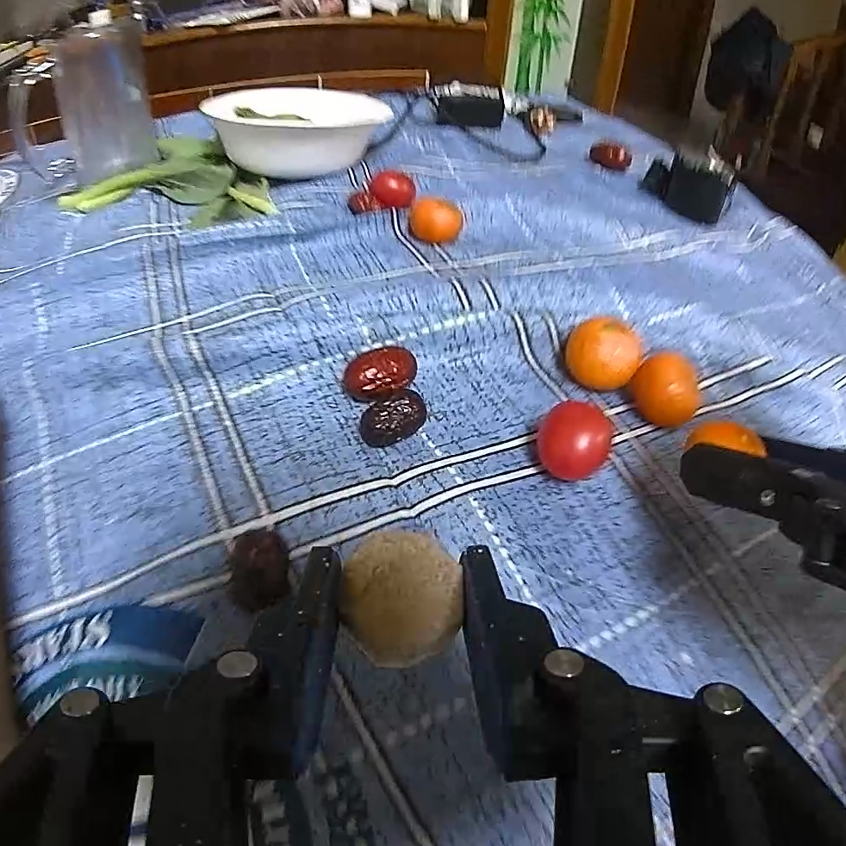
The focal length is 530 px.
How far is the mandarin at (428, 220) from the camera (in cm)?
33.1
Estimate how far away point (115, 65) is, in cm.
29.6
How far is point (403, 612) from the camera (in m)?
0.108
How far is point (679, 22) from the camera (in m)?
3.037
